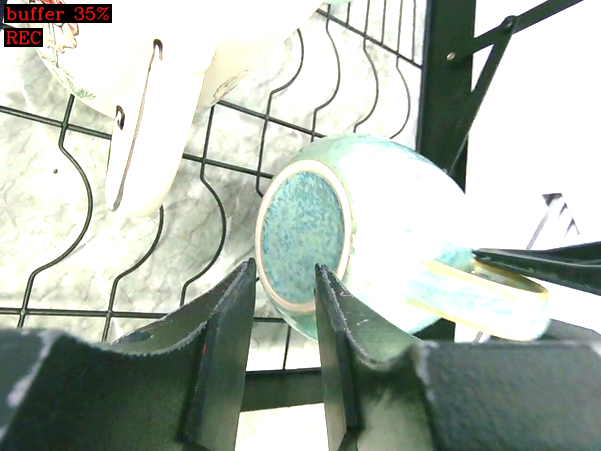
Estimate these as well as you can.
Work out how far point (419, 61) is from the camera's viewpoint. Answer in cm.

About 31.4 cm from the camera.

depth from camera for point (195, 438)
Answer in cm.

It's roughly 7.9 cm from the lens.

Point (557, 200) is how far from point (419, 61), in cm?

It comes to 31.0 cm.

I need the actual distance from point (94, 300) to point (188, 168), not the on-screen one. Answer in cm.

It comes to 9.3 cm.

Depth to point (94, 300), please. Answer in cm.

That's 20.1 cm.

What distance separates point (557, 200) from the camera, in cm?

48.1 cm, roughly.

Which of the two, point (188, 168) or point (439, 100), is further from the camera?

The farther one is point (439, 100).

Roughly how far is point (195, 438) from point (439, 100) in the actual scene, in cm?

approx 29.6 cm

